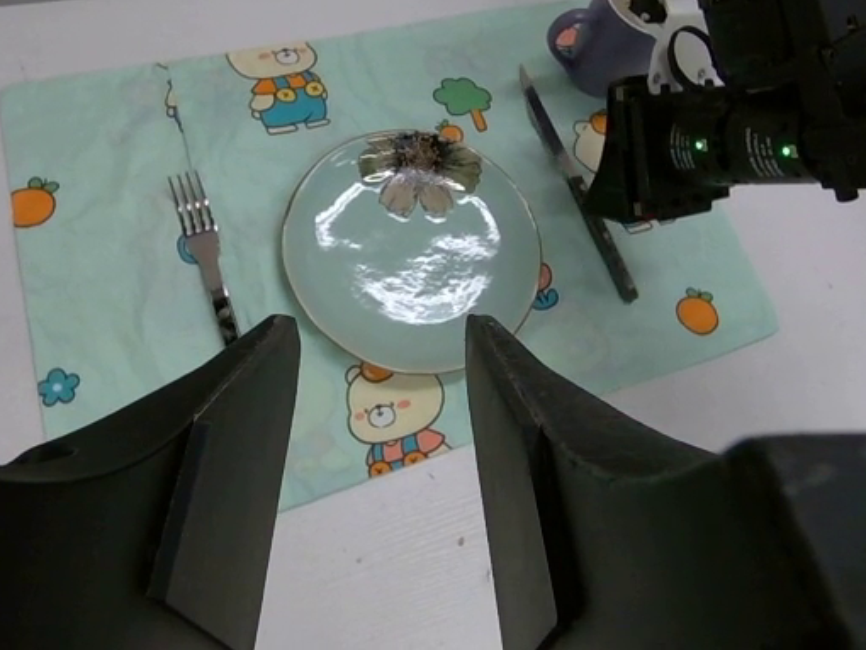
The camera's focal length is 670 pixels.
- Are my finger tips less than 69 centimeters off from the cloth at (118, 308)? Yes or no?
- yes
